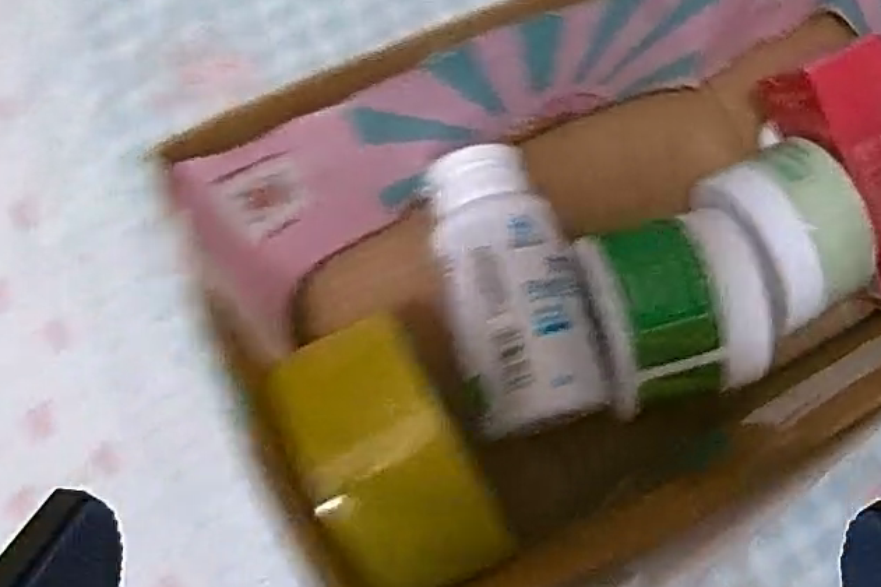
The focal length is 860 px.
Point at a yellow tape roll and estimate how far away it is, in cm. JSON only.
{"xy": [379, 471], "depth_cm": 24.3}
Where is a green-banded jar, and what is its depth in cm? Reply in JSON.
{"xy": [658, 296], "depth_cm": 28.0}
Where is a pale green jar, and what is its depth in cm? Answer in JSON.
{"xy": [806, 228], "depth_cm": 30.9}
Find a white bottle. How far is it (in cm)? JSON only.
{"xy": [514, 296], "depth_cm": 30.1}
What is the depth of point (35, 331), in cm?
37.2
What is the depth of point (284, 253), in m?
0.34
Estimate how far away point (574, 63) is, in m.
0.35
